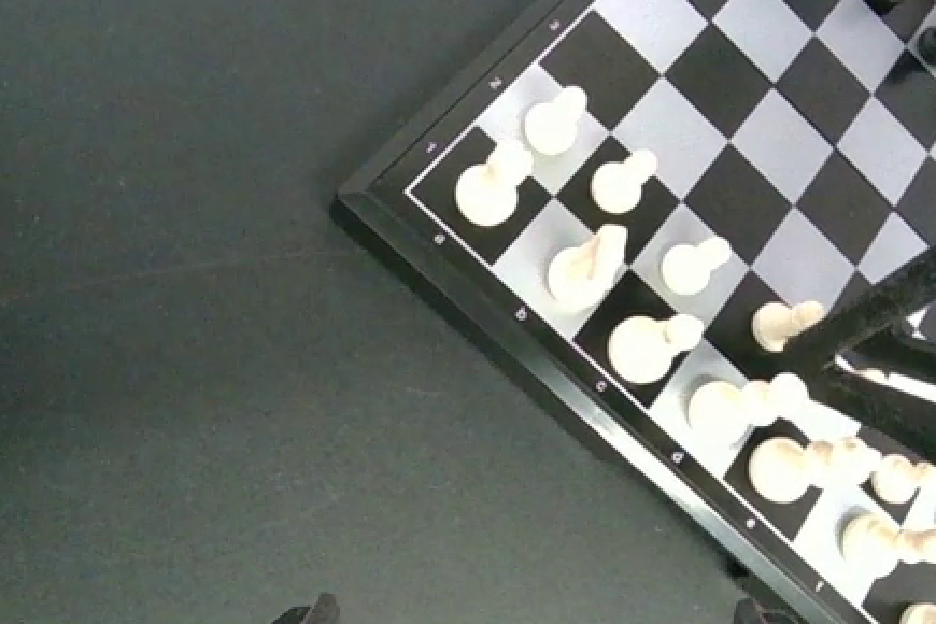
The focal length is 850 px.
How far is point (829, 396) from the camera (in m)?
0.235
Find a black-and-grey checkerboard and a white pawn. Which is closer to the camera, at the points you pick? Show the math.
Black-and-grey checkerboard: at (726, 46), depth ≈ 29.3 cm
White pawn: at (554, 121), depth ≈ 25.6 cm
Compare the depths: 25.6 < 29.3
Closer: white pawn
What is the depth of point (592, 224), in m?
0.259
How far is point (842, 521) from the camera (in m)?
0.270
